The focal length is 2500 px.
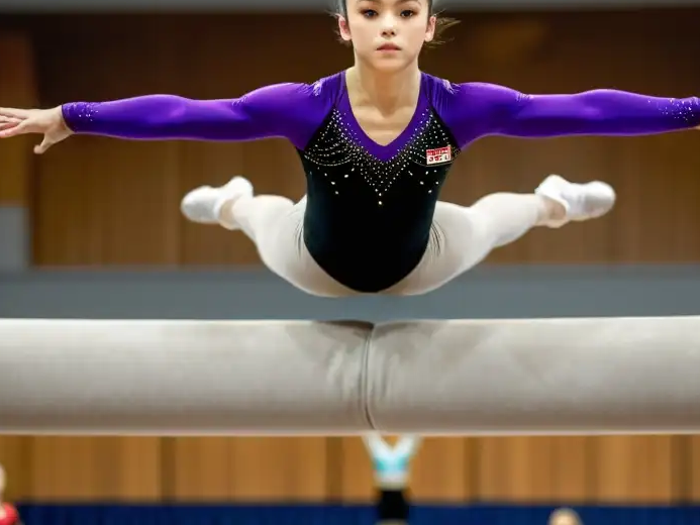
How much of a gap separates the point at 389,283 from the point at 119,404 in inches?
28.2

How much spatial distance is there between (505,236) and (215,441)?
1597 cm

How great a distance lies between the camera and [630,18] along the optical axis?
2356 centimetres

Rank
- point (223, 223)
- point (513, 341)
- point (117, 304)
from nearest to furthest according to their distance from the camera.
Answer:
point (513, 341)
point (223, 223)
point (117, 304)

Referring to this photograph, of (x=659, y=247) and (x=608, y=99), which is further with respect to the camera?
(x=659, y=247)

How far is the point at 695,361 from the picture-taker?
4.59 m

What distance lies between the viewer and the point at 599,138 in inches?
943

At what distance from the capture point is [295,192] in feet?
77.4

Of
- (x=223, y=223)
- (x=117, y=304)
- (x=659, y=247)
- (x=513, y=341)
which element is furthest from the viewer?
(x=659, y=247)

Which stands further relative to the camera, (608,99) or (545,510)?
(545,510)

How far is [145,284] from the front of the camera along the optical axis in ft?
64.6

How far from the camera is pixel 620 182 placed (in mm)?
23526

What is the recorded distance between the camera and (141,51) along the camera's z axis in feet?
78.3

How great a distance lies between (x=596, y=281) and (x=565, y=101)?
14.6m

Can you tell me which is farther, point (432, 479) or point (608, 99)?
point (432, 479)

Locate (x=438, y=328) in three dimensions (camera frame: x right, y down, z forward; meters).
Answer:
(0.17, 0.13, 4.87)

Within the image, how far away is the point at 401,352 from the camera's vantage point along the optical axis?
4.81 m

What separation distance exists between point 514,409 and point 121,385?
0.74 meters

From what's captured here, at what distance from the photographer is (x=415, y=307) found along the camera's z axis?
18934mm

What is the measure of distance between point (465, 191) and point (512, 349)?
19201 mm

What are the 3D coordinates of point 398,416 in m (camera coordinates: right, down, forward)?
(0.09, 0.29, 4.77)

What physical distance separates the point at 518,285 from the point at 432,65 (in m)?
4.50

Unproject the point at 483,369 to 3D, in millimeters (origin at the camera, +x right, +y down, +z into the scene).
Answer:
(252, 201, 4720)
